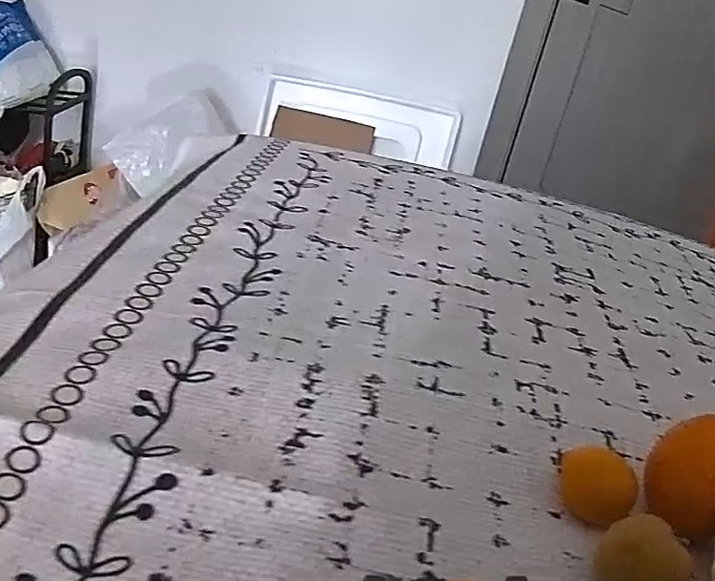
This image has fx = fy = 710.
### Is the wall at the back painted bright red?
No, it's white.

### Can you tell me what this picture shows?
It shows a surface covered with a light cloth with black patterns, with some round orange and yellowish fruit-like items at the lower right and bags, a dark rack and a grey door or cabinet behind.

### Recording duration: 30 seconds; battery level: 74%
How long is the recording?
The recording is 30 seconds long.

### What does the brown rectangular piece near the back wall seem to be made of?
It seems to be made of cardboard.

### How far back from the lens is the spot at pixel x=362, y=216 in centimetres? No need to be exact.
40 cm.

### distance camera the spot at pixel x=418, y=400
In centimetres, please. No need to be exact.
24 cm.

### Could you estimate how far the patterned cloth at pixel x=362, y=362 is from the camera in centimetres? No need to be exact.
26 cm.

